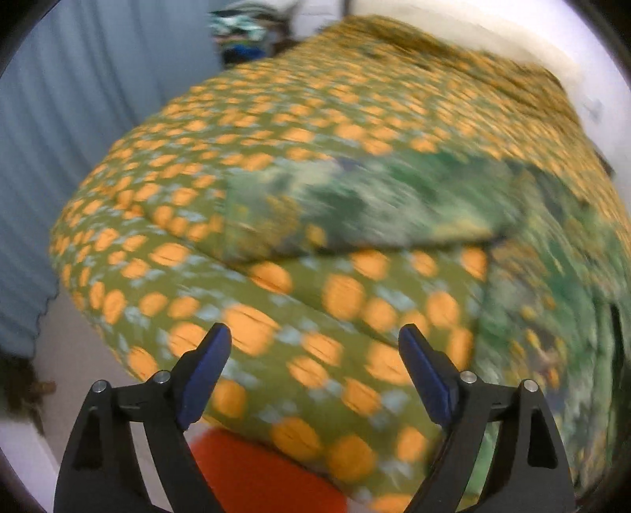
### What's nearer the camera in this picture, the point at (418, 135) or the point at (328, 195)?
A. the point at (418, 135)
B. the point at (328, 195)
B. the point at (328, 195)

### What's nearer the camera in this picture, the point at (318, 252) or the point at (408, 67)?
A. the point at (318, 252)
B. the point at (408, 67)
A. the point at (318, 252)

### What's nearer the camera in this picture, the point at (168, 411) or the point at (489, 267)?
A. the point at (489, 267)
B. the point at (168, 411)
B. the point at (168, 411)

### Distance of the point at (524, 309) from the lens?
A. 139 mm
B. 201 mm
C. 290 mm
B. 201 mm

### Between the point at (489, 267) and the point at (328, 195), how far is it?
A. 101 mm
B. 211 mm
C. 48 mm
B. 211 mm

